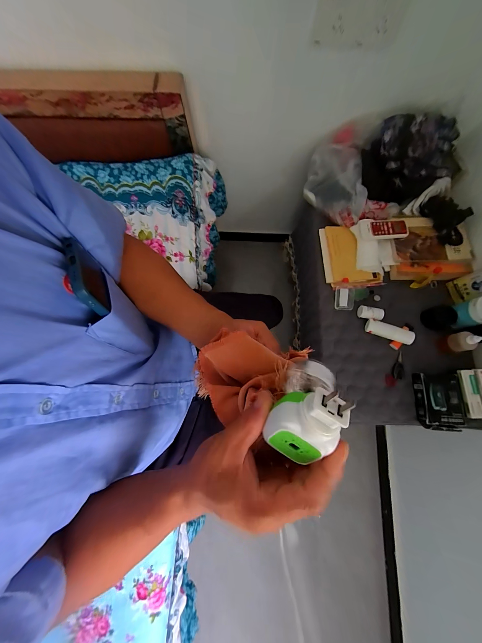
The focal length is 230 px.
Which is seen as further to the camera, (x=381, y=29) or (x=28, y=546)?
(x=381, y=29)

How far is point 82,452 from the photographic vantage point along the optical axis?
22.5 centimetres

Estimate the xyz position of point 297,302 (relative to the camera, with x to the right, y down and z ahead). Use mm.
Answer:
(247, -84, 990)

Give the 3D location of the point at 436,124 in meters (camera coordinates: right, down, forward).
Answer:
(0.507, -0.512, 0.592)

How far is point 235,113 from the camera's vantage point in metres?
0.720

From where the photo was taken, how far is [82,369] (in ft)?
0.713

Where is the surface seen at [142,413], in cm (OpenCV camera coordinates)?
(-13.2, 12.3, 30.5)

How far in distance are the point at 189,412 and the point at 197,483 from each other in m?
0.325

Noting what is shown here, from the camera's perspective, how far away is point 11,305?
0.562 ft

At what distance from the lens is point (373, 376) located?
619 millimetres

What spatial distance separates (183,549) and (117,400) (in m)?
0.653

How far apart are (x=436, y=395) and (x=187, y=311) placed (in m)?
0.640

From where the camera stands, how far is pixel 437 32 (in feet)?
1.580

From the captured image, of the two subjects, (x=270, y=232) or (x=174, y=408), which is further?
(x=270, y=232)

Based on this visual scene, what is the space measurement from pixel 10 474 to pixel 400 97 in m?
1.026

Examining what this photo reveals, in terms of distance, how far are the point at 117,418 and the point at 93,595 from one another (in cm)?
19.7

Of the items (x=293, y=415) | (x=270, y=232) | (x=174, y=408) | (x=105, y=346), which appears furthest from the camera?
(x=270, y=232)

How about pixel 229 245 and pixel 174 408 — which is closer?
pixel 174 408

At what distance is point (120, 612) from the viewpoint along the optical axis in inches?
20.28

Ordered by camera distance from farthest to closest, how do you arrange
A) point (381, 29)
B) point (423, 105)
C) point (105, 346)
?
point (423, 105)
point (381, 29)
point (105, 346)

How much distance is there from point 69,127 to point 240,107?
1.691 ft

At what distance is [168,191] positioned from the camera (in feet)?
2.257

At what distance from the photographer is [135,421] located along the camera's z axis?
293 mm
